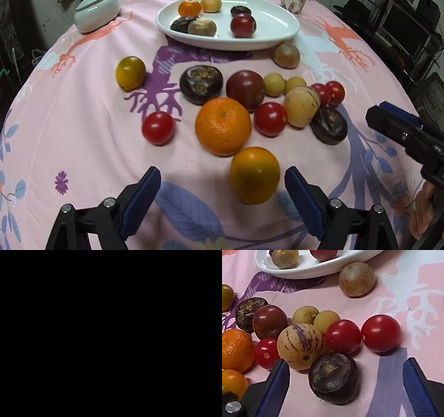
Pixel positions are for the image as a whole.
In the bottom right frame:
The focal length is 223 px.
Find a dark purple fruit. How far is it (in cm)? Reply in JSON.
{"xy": [334, 377], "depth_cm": 16.0}
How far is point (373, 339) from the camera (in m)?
0.175
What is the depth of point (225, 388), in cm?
16.6
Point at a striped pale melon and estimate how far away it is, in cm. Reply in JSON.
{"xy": [301, 342], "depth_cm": 17.2}
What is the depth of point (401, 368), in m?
0.171
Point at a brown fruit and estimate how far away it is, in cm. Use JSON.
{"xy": [357, 279], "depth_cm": 23.3}
